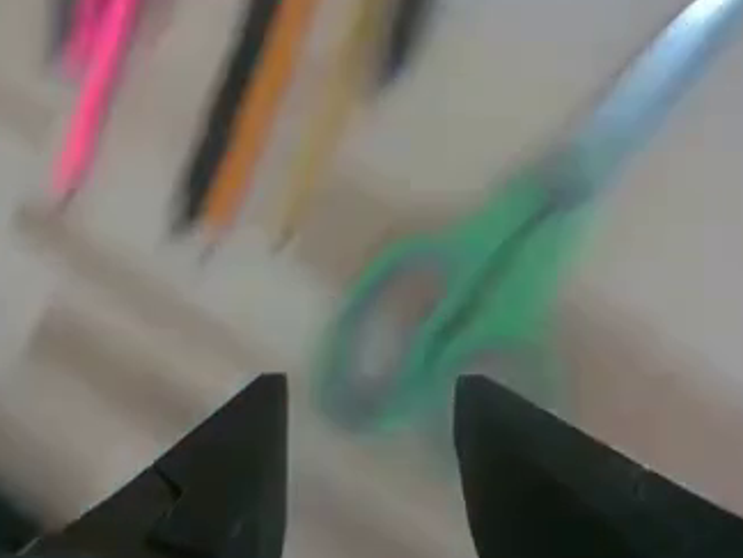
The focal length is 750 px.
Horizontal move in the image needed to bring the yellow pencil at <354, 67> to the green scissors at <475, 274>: right.
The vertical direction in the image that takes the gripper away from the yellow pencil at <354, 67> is down.
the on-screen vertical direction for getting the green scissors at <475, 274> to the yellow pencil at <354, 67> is up
